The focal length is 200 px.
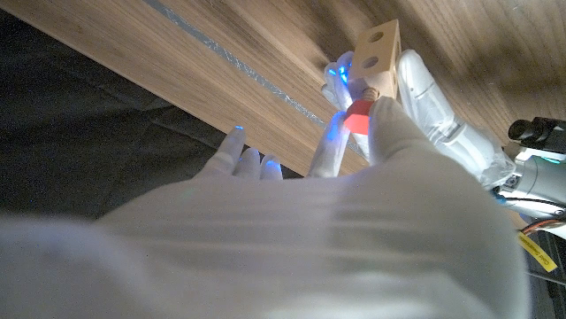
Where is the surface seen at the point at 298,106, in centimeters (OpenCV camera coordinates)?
(2.5, -11.0, 39.3)

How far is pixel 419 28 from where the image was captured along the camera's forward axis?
0.740ft

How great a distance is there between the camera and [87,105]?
422mm

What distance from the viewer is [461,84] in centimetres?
27.0

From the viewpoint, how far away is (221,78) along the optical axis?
379mm

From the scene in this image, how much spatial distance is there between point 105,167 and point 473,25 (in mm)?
641

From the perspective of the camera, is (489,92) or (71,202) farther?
(71,202)

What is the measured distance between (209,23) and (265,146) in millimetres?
332

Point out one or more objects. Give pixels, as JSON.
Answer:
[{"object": "screw", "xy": [359, 119]}]

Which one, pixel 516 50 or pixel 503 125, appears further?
pixel 503 125

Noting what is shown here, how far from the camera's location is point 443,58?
247 millimetres

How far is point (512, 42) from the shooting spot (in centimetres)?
21.5

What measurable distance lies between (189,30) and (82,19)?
0.207 meters

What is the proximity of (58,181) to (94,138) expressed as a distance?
95 millimetres

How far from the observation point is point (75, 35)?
37.7 cm

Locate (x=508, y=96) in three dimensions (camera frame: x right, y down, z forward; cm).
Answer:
(30.1, -8.8, 26.7)

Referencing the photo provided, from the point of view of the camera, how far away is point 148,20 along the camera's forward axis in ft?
1.008
